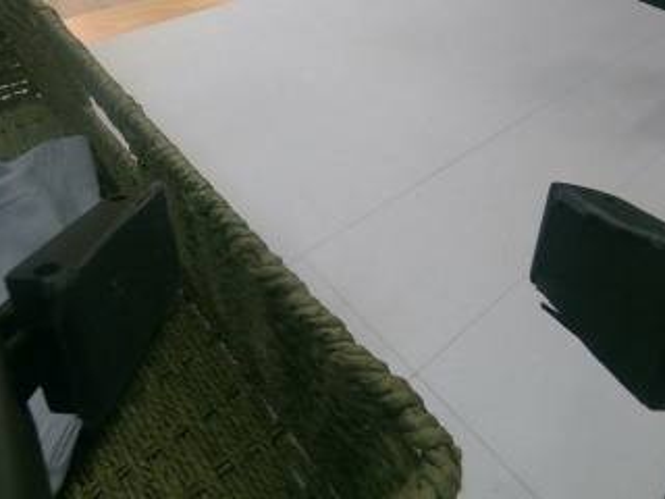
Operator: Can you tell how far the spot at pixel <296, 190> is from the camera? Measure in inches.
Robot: 12
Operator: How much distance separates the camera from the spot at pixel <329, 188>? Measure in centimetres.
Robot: 30
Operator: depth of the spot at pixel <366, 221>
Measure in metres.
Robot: 0.28
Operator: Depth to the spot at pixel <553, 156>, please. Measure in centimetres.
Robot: 34
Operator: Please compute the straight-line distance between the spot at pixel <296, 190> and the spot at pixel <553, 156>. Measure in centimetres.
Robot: 20
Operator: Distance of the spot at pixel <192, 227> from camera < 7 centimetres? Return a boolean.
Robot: false
